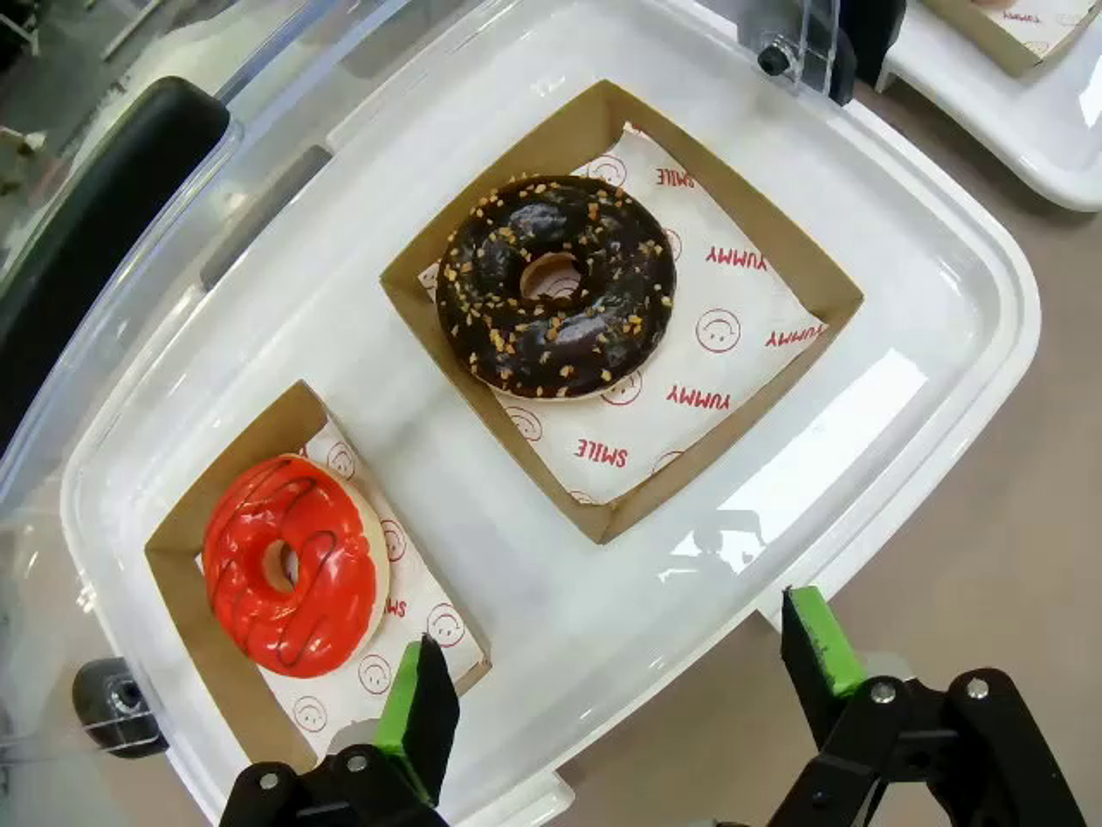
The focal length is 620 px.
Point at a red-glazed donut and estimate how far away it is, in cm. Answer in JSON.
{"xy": [300, 629], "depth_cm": 23.0}
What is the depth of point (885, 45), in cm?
17.6
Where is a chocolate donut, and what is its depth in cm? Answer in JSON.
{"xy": [544, 345], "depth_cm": 21.6}
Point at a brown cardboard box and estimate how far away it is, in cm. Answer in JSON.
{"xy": [588, 124], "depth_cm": 23.9}
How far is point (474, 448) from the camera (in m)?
0.252
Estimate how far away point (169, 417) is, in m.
0.301
